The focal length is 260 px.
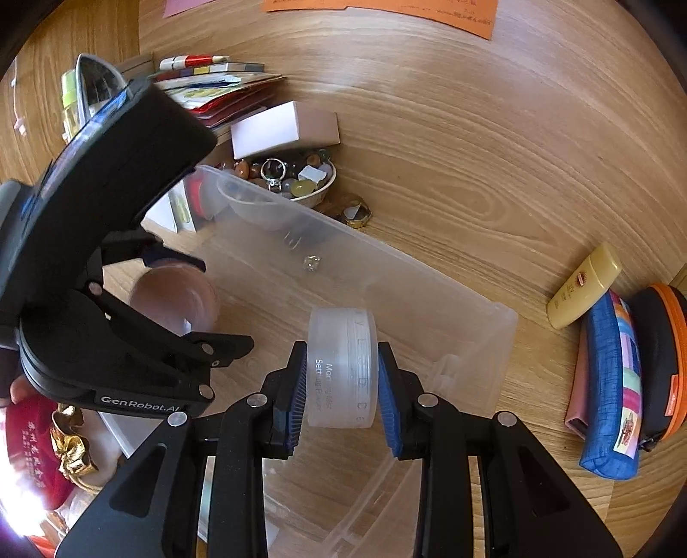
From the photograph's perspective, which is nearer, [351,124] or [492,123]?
[492,123]

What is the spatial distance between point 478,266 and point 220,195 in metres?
0.260

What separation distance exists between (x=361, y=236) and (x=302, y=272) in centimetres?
8.5

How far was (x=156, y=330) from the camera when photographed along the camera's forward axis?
96 mm

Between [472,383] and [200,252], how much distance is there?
241 mm

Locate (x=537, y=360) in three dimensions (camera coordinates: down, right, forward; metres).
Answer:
(0.069, 0.182, 0.186)

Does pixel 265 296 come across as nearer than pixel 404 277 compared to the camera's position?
No

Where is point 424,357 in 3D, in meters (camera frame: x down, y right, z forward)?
(0.052, 0.061, 0.179)

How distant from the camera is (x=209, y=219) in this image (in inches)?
9.28

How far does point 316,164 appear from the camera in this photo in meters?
0.219

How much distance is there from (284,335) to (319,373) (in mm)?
82

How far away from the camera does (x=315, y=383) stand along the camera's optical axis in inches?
4.24

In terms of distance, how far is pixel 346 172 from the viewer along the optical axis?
0.256m

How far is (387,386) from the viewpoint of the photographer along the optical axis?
0.086 metres

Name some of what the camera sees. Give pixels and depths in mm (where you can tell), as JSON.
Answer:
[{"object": "clear bin", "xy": [450, 301]}, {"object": "frosted jar", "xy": [342, 366], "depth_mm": 107}, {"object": "table", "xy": [472, 150], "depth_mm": 187}]

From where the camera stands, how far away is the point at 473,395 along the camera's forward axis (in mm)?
109

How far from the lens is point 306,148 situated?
20.8cm

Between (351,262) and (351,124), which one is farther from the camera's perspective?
(351,124)
